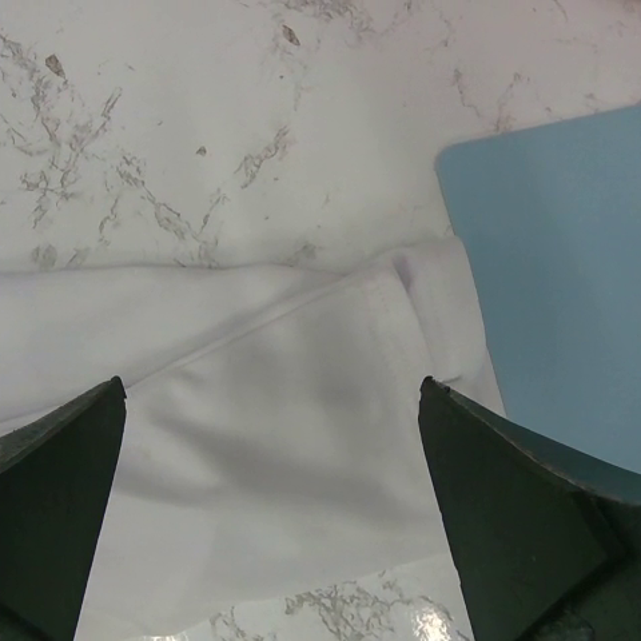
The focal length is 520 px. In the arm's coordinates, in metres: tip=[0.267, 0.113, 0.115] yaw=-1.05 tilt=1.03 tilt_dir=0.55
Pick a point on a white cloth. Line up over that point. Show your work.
White cloth: at (271, 474)
Where the gripper would land: (283, 401)
Error right in the image ≈ -0.006 m
Error up in the image ≈ -0.035 m
Image right, in the arm's axes = (cos(yaw), sin(yaw)) = (cos(-1.05), sin(-1.05)) = (0.498, -0.867)
Image up, in the arm's axes = (-sin(yaw), cos(yaw)) = (0.867, 0.498)
Move = error right × image right + error up × image up = -0.006 × (0.498, -0.867) + (-0.035) × (0.867, 0.498) = (-0.033, -0.012) m
Target = tip + move = (0.267, 0.113) + (-0.033, -0.012) = (0.234, 0.101) m
Length of the move = √((-0.033)² + (-0.012)²) = 0.035 m
Already lined up (within 0.02 m)? 0.035 ≥ 0.02, so no
